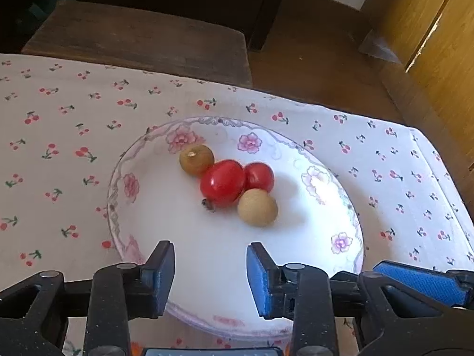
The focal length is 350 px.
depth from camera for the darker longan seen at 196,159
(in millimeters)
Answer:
275 millimeters
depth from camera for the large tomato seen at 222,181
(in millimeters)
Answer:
256 millimeters
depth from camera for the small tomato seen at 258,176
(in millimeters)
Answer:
271 millimeters
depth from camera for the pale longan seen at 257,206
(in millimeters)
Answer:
256 millimeters
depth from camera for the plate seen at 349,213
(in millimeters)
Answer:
266 millimeters
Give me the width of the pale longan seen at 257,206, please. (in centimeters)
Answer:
3.2 centimeters
